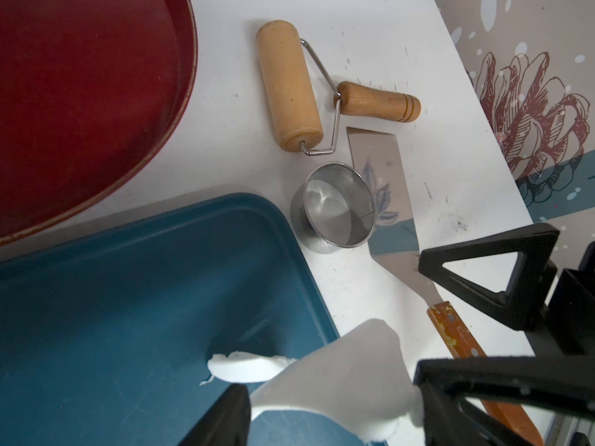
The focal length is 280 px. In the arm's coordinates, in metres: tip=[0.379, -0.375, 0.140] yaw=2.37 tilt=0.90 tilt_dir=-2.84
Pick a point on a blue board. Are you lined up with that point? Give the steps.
Blue board: at (90, 326)
Spot straight below the gripper: (282, 373)
Offset right in the image ≈ -0.091 m
Offset up in the image ≈ 0.022 m
Image right, in the arm's axes = (cos(yaw), sin(yaw)) = (cos(2.37), sin(2.37)) = (-0.717, 0.697)
Image up, in the arm's axes = (-sin(yaw), cos(yaw)) = (-0.697, -0.717)
Move = offset right × image right + offset up × image up = -0.091 × (-0.717, 0.697) + 0.022 × (-0.697, -0.717) = (0.050, -0.079) m
Target = tip + move = (0.379, -0.375) + (0.050, -0.079) = (0.429, -0.454) m
Length of the move = √(0.050² + (-0.079)²) = 0.093 m
Lined up (within 0.02 m)? 0.093 ≥ 0.02, so no
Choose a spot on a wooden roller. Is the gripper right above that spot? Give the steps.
Wooden roller: at (277, 39)
Spot straight below the gripper: (282, 373)
Offset right in the image ≈ -0.007 m
Offset up in the image ≈ 0.233 m
Image right, in the arm's axes = (cos(yaw), sin(yaw)) = (cos(2.37), sin(2.37)) = (-0.717, 0.697)
Image up, in the arm's axes = (-sin(yaw), cos(yaw)) = (-0.697, -0.717)
Move = offset right × image right + offset up × image up = -0.007 × (-0.717, 0.697) + 0.233 × (-0.697, -0.717) = (-0.157, -0.172) m
Target = tip + move = (0.379, -0.375) + (-0.157, -0.172) = (0.222, -0.547) m
Length of the move = √((-0.157)² + (-0.172)²) = 0.233 m
Lined up (within 0.02 m)? 0.233 ≥ 0.02, so no
